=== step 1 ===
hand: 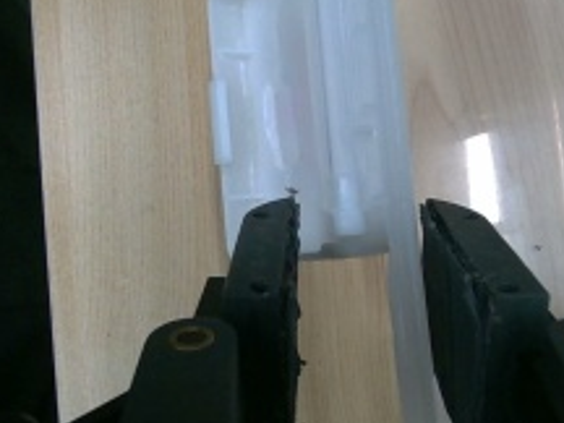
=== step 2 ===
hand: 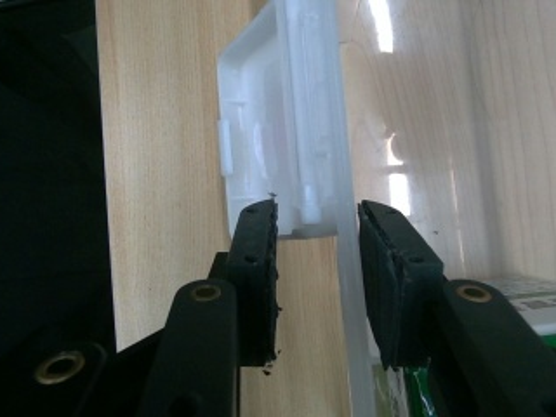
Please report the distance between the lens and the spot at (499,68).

Depth: 17.9 cm.

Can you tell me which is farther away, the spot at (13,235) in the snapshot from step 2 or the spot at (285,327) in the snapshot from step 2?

The spot at (13,235) in the snapshot from step 2 is more distant.

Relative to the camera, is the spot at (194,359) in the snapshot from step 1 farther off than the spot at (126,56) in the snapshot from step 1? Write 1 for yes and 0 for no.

0

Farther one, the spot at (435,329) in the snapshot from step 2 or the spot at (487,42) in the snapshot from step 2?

It would be the spot at (487,42) in the snapshot from step 2.

